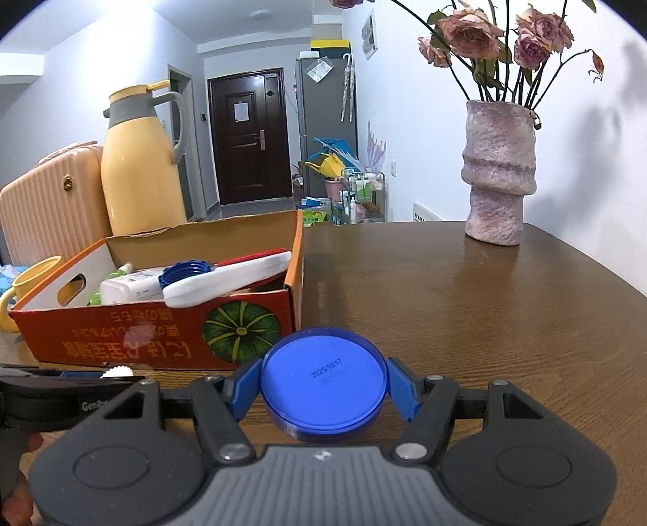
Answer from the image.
Estimate how far from the lens the blue round lid located at (322, 378) is. No need to be exact.
13 cm, roughly.
what is distance of the spot at pixel (464, 284) to the camera
No need to be exact.
Roughly 33 cm from the viewpoint.
What's the camera's distance to the spot at pixel (348, 312)? No need to be exact.
Looks like 29 cm.
